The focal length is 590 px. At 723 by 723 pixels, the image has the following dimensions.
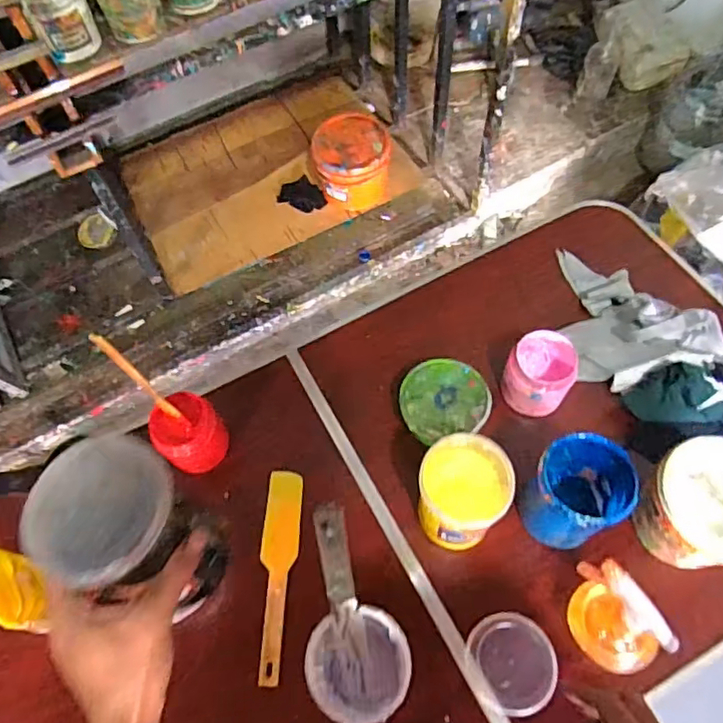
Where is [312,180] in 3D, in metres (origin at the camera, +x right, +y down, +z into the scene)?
(-0.151, -0.549, 1.755)

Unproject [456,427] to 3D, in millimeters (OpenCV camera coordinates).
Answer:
(120, 82, 752)

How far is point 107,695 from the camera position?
381 millimetres

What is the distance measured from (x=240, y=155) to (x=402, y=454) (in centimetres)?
137.4

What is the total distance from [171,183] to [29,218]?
1.501 feet

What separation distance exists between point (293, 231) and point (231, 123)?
0.55 meters

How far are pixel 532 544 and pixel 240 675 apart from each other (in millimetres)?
380

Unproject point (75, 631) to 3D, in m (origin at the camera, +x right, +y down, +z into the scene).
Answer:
(-0.193, 0.182, 0.398)

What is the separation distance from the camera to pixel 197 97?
78.41 inches

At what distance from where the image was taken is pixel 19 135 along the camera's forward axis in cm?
106.2

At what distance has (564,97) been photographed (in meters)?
1.77

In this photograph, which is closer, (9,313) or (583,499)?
(583,499)

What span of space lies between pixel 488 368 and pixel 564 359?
12.3 cm

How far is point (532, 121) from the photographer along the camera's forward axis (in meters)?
1.86

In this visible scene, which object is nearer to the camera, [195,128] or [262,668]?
[262,668]

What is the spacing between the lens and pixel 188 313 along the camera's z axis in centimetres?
161.1

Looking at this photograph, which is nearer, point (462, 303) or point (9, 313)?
point (462, 303)

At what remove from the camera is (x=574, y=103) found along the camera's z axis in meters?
1.77

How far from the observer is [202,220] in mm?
1734

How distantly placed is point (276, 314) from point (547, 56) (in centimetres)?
120.6

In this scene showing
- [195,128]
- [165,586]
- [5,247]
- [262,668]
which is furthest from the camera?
[195,128]

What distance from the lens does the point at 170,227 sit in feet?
5.65

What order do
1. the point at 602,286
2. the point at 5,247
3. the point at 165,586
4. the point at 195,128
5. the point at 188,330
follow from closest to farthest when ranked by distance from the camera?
the point at 165,586 < the point at 602,286 < the point at 188,330 < the point at 5,247 < the point at 195,128
